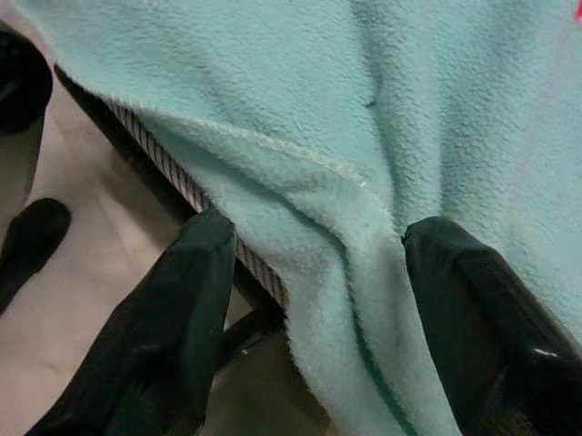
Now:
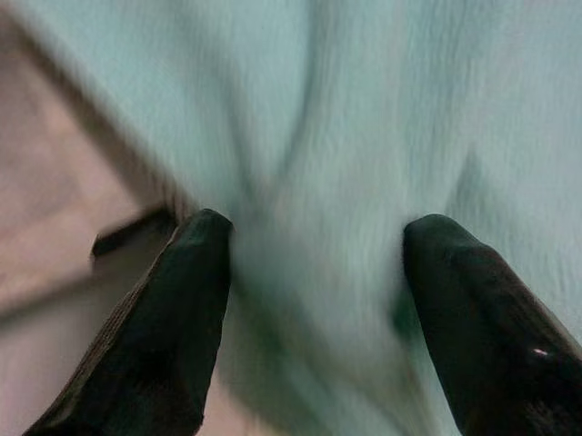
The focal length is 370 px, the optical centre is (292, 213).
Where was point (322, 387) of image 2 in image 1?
out of view
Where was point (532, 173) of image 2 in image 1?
out of view
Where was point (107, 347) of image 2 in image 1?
on the gripper
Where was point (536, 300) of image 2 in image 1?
on the gripper
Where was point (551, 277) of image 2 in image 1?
out of view
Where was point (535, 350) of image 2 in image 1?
on the gripper
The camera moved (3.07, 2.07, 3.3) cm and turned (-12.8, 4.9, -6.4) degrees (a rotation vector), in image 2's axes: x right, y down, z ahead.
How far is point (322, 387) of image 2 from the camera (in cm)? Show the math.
Same point in image 1: out of view, so can't triangulate
Estimated depth ~ 9.5 cm
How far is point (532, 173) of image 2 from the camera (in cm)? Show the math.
Same point in image 1: out of view, so can't triangulate
Estimated depth ~ 10.3 cm
